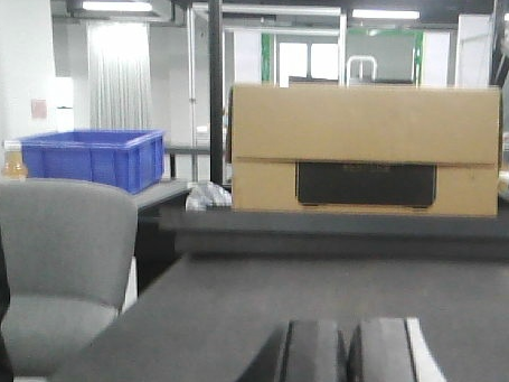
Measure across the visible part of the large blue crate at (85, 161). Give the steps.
Actual span ≈ 34.2 cm
Edge pixels: (25, 161), (162, 161)
Span in pixels = 162 − 25 = 137 px
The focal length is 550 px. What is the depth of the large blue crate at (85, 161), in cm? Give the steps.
Distance = focal length × actual span / span in pixels = 550 × 34.2 / 137 = 137.3 cm
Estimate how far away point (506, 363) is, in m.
0.562
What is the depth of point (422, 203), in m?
0.909
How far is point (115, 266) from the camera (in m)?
1.085
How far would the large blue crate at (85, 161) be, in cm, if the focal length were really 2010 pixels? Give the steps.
Distance = focal length × actual span / span in pixels = 2010 × 34.2 / 137 = 501.8 cm
